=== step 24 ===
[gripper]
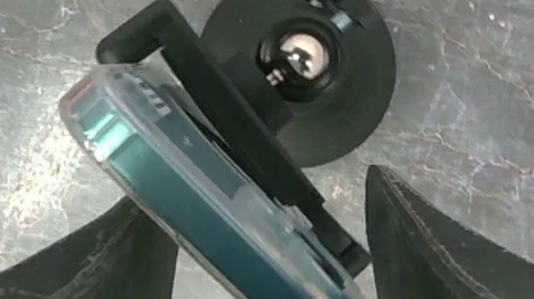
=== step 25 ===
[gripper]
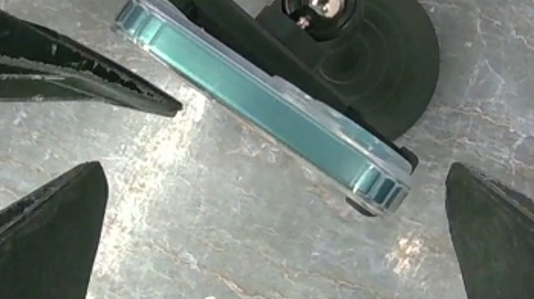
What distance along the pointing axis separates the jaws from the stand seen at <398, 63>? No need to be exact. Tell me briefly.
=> About 16 cm along the axis.
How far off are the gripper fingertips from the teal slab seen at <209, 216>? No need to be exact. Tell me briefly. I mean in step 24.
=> Distance is 5 cm.
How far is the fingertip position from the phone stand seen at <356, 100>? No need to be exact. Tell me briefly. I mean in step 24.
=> roughly 19 cm
